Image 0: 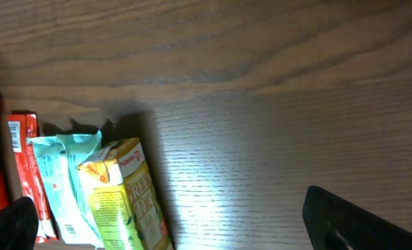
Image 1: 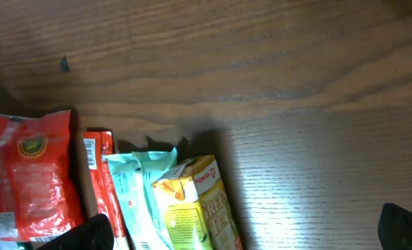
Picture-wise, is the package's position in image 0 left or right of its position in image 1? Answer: Left.
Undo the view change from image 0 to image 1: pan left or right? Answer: Right.
